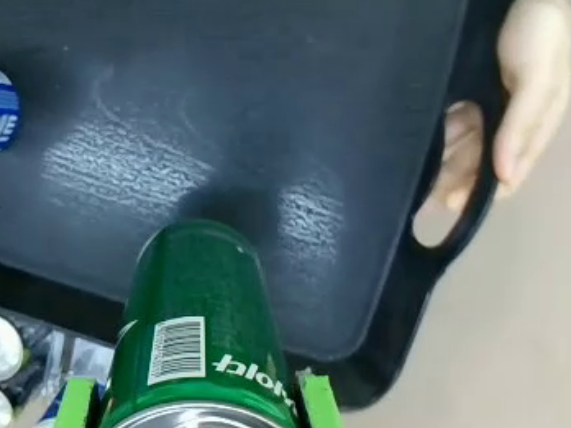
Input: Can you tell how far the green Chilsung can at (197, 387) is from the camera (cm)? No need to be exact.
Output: I'd estimate 12 cm.
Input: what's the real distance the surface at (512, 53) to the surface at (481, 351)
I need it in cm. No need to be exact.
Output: Approximately 34 cm.
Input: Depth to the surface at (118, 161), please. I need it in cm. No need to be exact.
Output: It's about 32 cm away.
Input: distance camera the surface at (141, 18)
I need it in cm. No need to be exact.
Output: Estimated at 31 cm.
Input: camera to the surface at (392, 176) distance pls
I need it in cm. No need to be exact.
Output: 34 cm or so.
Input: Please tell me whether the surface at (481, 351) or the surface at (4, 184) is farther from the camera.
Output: The surface at (481, 351) is further.
